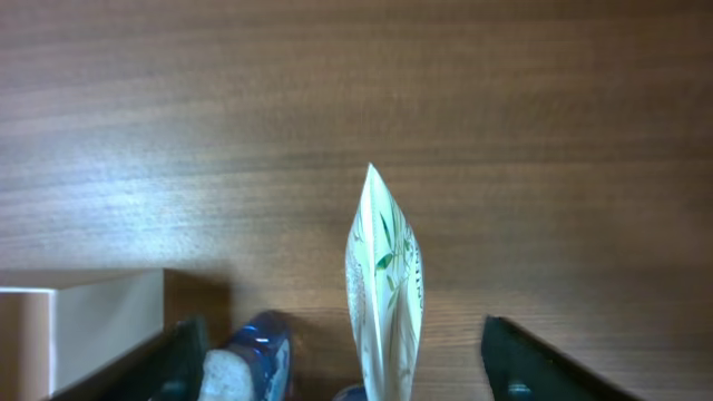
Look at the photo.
**Question:** how far apart point (164, 275) and point (419, 48)
(Unit: cm) No need to be exact.
**Answer:** 29 cm

**Question:** Say how far point (224, 145) is from point (231, 274). (Unit: cm) No need to be exact.
**Answer:** 11 cm

**Question:** How far is point (231, 274) from me, looking through this camera (cm)? No need to be exact.
**Answer:** 31 cm

